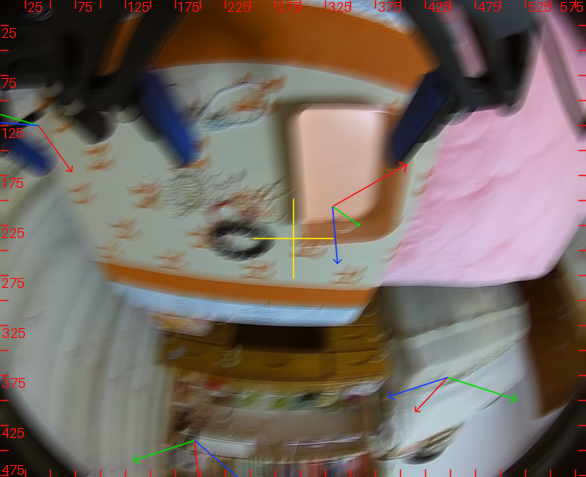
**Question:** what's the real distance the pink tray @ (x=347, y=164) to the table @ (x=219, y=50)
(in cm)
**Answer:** 21.0 cm

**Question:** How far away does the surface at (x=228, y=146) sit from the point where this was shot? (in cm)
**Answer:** 25.7 cm

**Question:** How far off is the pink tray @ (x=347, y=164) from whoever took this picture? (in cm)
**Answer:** 27.5 cm

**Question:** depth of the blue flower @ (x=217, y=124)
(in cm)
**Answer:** 23.2 cm

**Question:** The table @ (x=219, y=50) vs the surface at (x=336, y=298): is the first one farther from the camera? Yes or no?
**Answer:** no

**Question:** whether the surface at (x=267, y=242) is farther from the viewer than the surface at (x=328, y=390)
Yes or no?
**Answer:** no

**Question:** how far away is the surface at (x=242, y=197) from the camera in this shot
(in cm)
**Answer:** 30.9 cm

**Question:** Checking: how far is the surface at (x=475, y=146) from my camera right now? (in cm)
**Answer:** 36.4 cm

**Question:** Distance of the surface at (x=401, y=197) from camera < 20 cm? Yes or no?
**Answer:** no

